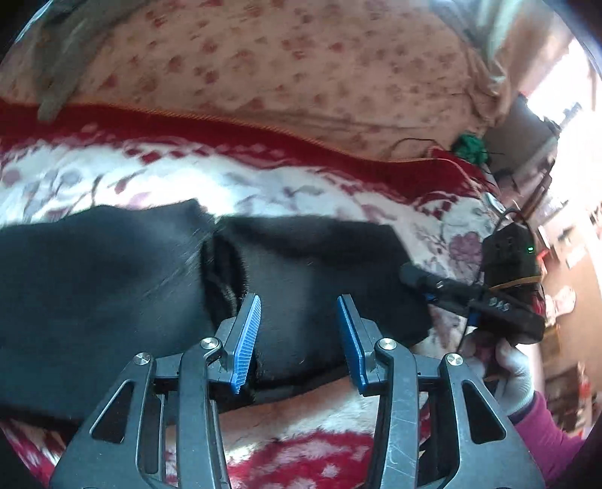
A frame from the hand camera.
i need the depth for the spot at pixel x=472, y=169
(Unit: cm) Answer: 53
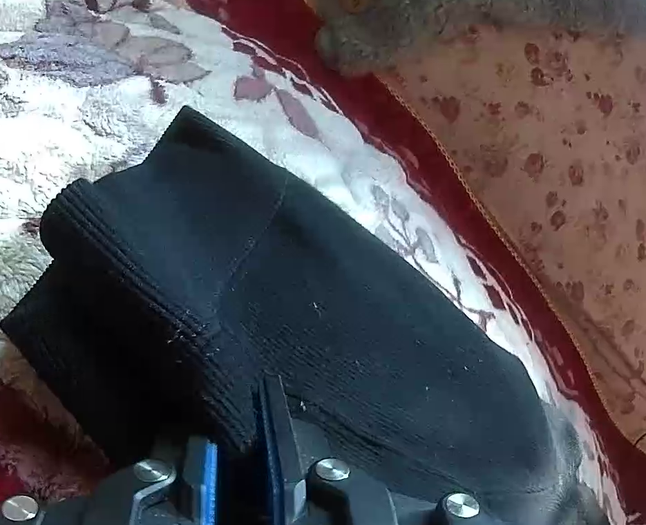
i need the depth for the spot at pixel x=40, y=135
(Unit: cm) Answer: 14
